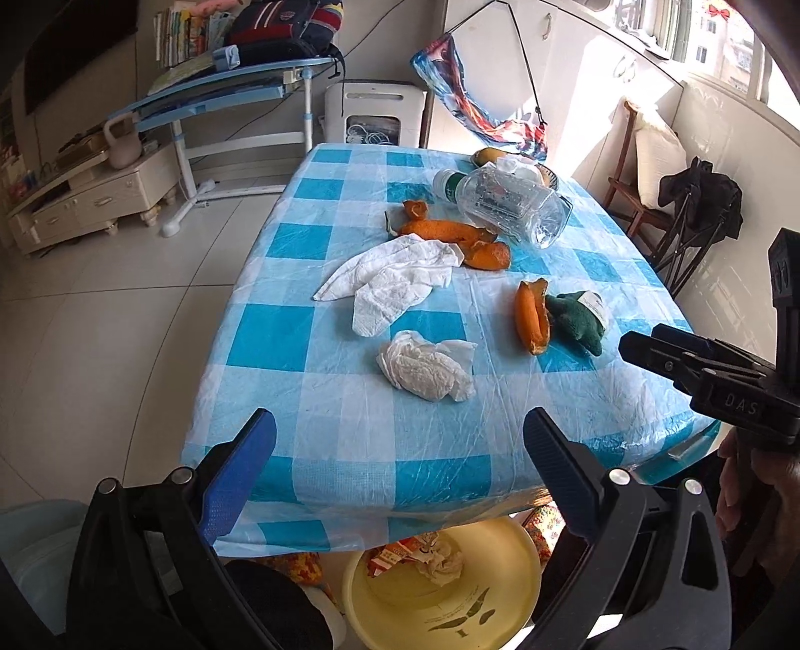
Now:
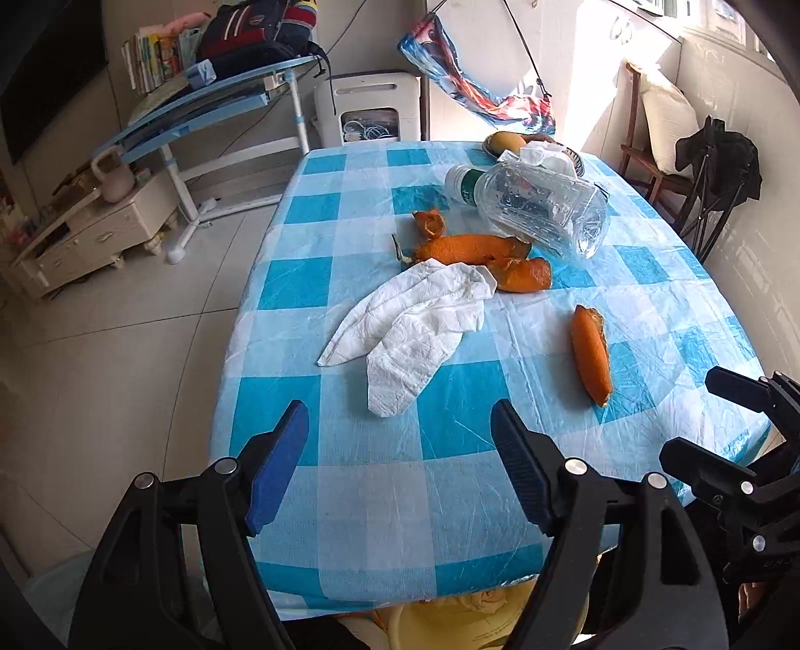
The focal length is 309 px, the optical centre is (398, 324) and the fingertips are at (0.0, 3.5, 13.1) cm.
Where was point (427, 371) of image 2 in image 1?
[401, 306]
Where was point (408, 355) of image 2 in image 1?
[387, 295]
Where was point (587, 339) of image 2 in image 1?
[528, 302]
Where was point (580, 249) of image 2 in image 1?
[537, 239]
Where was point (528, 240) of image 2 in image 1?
[495, 231]
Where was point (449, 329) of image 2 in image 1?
[422, 282]
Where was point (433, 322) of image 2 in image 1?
[410, 276]
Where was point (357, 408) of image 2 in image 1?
[342, 332]
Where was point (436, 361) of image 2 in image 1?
[409, 300]
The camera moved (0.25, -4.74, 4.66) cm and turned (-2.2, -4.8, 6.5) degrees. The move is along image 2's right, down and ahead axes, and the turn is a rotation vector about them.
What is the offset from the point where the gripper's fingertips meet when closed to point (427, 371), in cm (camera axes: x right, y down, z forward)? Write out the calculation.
In image 1: (401, 306)
Lens distortion: small
With the camera's turn undone = (401, 306) rotated by (2.2, 4.8, -6.5) degrees = (424, 292)
Disparity in y = 292 - 371 = -79 px
Pixels from centre = 292 - 324 = -32 px
Depth = (focal length * move down - pixels from centre * move ahead) / disparity = (309 * (-4.74) - (-32) * 4.66) / (-79) = (-1464.66 - (-149.12)) / (-79) = -1315.54 / (-79) = 16.7 cm
Right of the camera = (x - centre x) * depth / focal length = (427 - 398) * 16.7 / 309 = 1.6 cm
Down from the camera = (y - centre y) * depth / focal length = (371 - 324) * 16.7 / 309 = 2.5 cm
From the fingertips = (right, down, depth) - fingertips = (1.6, 2.5, 16.7) - (0.0, 3.5, 13.1) = (1.6, -1.0, 3.6) cm
Would the fingertips close on that exact spot? no
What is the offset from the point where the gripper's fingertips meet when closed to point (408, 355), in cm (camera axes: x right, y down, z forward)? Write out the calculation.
In image 1: (387, 295)
Lens distortion: small
With the camera's turn undone = (387, 295) rotated by (2.2, 4.8, -6.5) degrees = (409, 283)
Disparity in y = 283 - 355 = -72 px
Pixels from centre = 283 - 324 = -41 px
Depth = (focal length * move down - pixels from centre * move ahead) / disparity = (309 * (-4.74) - (-41) * 4.66) / (-72) = (-1464.66 - (-191.06)) / (-72) = -1273.6 / (-72) = 17.7 cm
Right of the camera = (x - centre x) * depth / focal length = (408 - 398) * 17.7 / 309 = 0.6 cm
Down from the camera = (y - centre y) * depth / focal length = (355 - 324) * 17.7 / 309 = 1.8 cm
From the fingertips = (right, down, depth) - fingertips = (0.6, 1.8, 17.7) - (0.0, 3.5, 13.1) = (0.6, -1.7, 4.6) cm
Would the fingertips close on that exact spot? no
